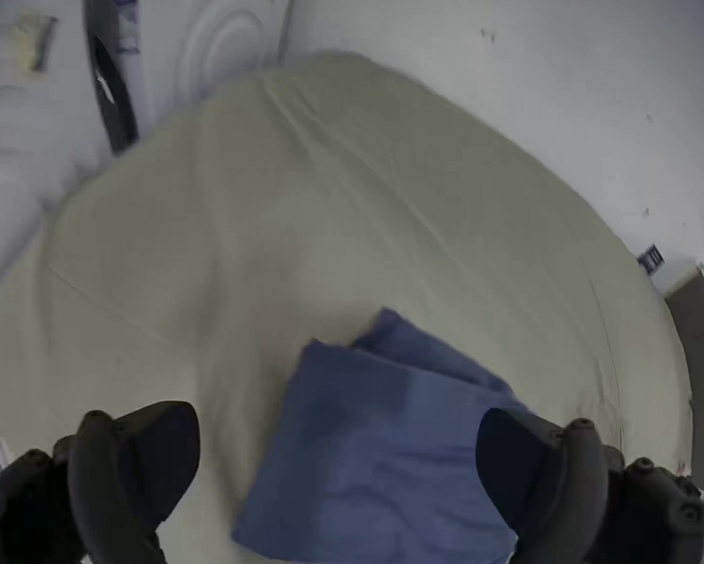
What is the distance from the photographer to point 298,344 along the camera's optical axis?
205 mm

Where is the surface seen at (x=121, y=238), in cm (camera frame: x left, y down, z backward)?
(21.6, -4.2, -19.3)

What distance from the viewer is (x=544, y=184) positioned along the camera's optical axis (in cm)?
60.9

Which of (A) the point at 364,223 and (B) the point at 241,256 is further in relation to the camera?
(A) the point at 364,223

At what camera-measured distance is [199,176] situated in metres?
0.253

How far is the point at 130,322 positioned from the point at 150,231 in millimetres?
91

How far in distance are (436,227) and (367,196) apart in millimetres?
94

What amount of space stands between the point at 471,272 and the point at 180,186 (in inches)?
13.46

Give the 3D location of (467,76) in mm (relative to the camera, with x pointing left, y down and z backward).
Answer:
(-375, -658, -659)

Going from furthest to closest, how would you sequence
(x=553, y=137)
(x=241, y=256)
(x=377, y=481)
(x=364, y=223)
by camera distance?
(x=553, y=137) → (x=364, y=223) → (x=241, y=256) → (x=377, y=481)

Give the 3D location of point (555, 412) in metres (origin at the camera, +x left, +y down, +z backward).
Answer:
(-0.246, 0.155, -0.242)

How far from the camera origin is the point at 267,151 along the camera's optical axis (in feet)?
0.990

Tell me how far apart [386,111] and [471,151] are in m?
0.199

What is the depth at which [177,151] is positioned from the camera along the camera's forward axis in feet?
0.859

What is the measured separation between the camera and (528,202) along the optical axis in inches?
18.98

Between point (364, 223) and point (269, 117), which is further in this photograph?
point (269, 117)

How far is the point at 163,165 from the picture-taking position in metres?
0.245

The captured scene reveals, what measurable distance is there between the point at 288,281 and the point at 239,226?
7.4 cm

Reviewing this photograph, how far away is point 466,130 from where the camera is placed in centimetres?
57.8

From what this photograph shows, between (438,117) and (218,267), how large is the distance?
0.604 m

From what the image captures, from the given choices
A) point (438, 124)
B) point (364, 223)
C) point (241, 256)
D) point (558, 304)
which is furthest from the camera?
point (438, 124)

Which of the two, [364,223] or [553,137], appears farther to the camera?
[553,137]

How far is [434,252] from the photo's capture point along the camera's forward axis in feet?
0.981
